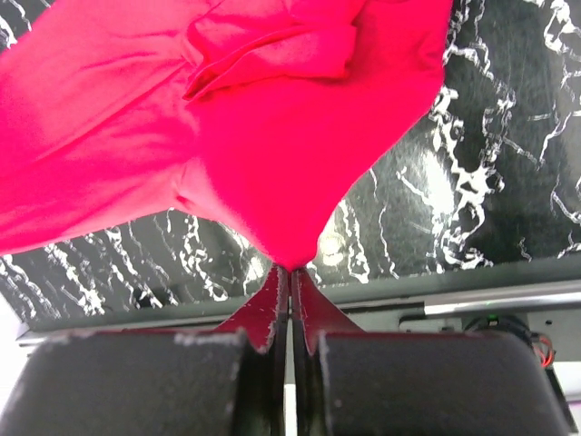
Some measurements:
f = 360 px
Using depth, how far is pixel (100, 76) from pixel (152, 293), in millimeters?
328
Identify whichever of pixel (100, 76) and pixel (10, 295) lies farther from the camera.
pixel (10, 295)
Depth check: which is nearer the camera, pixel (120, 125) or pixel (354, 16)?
pixel (354, 16)
